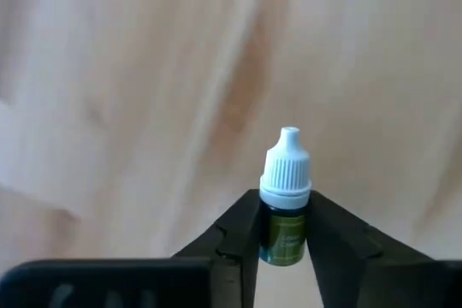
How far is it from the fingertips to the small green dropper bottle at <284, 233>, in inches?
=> 0.7
